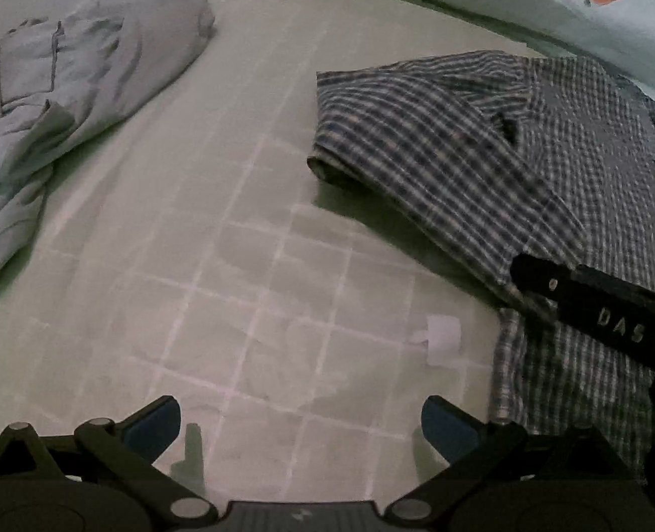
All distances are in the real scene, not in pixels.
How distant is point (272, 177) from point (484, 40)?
0.359 m

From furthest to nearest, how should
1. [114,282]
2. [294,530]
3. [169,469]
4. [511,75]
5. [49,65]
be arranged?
[511,75]
[49,65]
[114,282]
[169,469]
[294,530]

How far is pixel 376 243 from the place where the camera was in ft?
0.725

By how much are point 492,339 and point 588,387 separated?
77 millimetres

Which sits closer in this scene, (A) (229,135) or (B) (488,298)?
(B) (488,298)

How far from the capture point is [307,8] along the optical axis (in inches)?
14.53

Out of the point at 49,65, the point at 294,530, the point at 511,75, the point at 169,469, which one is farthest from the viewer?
the point at 511,75

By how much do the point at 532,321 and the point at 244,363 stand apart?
6.52 inches

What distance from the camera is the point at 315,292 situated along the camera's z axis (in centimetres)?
20.2

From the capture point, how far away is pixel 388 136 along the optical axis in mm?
205

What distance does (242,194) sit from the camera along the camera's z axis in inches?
9.01

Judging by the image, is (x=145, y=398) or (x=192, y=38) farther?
(x=192, y=38)

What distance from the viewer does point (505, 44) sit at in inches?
15.35

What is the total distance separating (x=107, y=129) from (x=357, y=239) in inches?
8.46

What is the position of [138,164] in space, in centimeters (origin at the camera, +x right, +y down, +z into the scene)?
(-13.0, -7.5, 23.6)

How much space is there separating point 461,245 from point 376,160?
0.215 ft

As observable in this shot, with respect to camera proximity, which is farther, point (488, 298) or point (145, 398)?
point (488, 298)

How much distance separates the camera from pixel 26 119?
0.206m

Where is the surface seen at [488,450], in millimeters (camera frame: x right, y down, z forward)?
(40, 43, 78)

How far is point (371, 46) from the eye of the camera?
0.334 metres

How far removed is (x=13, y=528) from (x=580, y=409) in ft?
0.837

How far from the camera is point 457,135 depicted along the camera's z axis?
0.696ft

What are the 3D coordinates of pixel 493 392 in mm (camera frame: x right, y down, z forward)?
(91, 65, 183)
